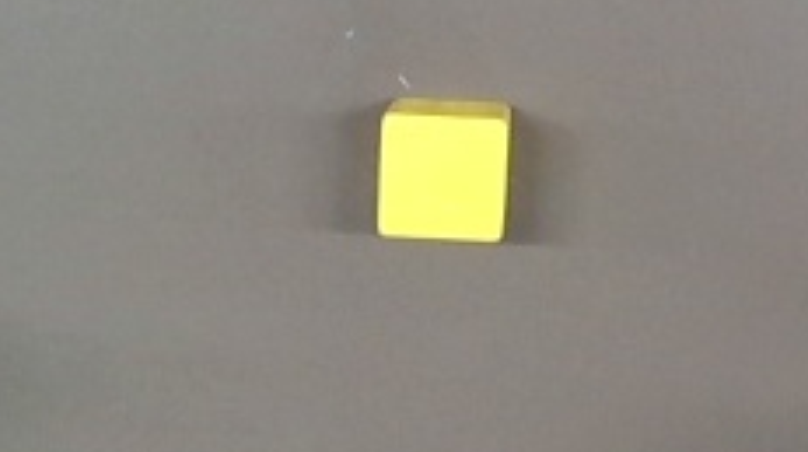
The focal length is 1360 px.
| the yellow block grip opening (mm) | 51 |
